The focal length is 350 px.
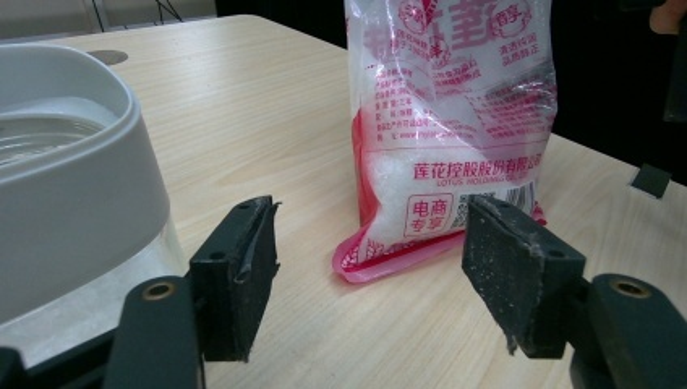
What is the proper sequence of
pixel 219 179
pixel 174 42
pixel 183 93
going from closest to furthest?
pixel 219 179
pixel 183 93
pixel 174 42

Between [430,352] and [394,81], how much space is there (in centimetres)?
13.1

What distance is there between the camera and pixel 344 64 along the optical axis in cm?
42.3

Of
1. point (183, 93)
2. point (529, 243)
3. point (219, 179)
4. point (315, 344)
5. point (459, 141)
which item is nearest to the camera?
point (529, 243)

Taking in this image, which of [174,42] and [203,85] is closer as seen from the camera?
[203,85]

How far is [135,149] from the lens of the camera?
89 millimetres

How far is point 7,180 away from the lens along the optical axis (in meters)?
0.067

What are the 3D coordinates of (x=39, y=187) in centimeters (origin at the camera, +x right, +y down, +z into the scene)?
(-6.2, -0.2, 7.1)

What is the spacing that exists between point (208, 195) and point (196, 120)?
98 mm

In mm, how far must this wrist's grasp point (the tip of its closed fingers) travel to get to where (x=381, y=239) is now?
72

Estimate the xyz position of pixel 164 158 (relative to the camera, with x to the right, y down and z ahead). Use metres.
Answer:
(-0.125, -0.026, 0.244)

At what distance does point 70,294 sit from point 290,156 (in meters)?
0.184

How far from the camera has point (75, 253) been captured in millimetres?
83

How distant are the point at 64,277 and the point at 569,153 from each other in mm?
348

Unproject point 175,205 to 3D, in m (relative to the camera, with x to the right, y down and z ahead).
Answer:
(-0.100, 0.006, 0.210)

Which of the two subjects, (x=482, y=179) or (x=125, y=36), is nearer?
(x=482, y=179)

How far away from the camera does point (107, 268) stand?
0.092m

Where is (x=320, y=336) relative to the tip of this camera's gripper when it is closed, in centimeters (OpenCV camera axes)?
(-2.0, 5.5, 4.2)

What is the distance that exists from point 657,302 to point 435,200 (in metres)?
0.124

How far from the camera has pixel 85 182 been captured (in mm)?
78

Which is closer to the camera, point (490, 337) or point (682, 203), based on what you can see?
point (490, 337)

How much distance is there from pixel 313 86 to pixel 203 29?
8.66 inches

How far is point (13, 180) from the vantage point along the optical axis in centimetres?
6.7

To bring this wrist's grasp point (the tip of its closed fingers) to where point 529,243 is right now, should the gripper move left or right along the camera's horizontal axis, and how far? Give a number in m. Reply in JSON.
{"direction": "right", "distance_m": 0.030}

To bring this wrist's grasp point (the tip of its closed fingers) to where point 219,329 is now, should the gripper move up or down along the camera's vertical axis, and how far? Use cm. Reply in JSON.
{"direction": "down", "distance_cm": 2.0}

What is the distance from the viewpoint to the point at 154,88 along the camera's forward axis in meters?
0.324

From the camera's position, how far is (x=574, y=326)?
0.069 meters
